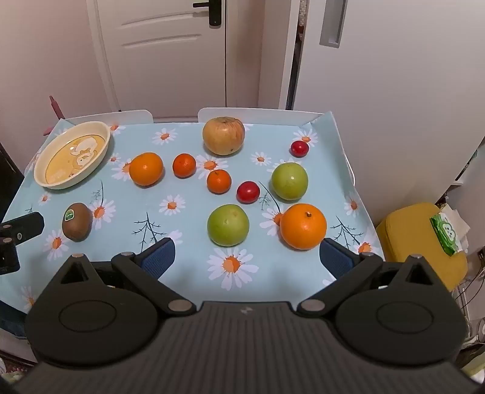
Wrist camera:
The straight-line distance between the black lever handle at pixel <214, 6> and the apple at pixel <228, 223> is 116 centimeters.
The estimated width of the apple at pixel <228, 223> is 5 centimeters.
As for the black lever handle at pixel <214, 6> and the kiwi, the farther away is the black lever handle.
